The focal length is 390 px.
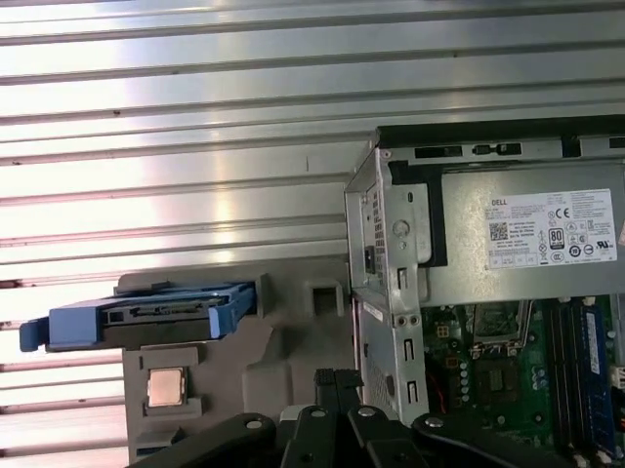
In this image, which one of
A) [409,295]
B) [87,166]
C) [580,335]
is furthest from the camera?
[87,166]

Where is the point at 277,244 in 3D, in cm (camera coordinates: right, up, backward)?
(-3.2, -0.6, -38.0)

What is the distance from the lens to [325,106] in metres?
0.388

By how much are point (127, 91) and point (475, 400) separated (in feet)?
1.477

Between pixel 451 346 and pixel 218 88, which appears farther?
pixel 218 88

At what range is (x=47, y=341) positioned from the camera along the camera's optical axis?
21.5 centimetres

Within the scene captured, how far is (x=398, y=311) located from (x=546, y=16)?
15.19 inches

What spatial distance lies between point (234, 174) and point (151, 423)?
248 millimetres

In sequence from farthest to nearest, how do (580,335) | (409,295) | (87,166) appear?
1. (87,166)
2. (580,335)
3. (409,295)

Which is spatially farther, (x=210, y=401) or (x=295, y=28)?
(x=295, y=28)

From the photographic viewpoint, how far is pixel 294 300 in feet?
1.218

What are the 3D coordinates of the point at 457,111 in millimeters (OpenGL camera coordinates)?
(149, 129, -391)

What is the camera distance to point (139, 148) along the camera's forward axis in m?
0.382

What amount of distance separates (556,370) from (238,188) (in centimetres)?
34.6

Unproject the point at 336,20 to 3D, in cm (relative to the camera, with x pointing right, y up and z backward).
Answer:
(2.7, 22.2, -39.2)

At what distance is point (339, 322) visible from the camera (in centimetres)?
37.2

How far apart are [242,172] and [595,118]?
28.2cm

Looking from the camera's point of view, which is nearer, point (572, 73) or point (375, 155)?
point (375, 155)

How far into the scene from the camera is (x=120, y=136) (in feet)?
1.256

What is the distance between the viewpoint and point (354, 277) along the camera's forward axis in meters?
0.367

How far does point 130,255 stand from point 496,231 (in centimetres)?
32.3

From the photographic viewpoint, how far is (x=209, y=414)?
14.24 inches

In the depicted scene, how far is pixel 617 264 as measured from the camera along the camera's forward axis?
224 mm
